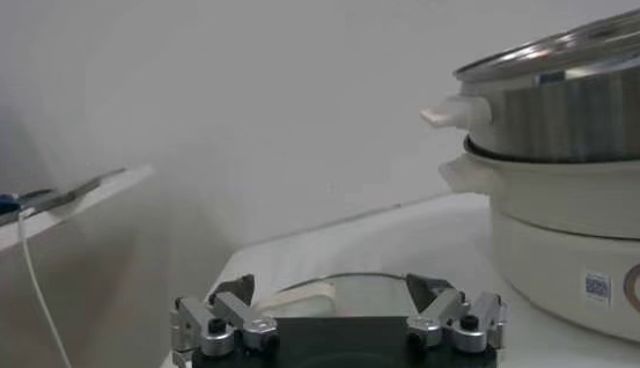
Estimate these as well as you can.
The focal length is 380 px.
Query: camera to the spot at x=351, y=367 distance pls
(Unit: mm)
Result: 139 mm
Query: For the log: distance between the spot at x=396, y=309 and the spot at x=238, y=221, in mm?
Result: 413 mm
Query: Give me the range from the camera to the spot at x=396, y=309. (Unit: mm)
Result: 404 mm
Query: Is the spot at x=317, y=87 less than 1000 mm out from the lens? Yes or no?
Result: Yes
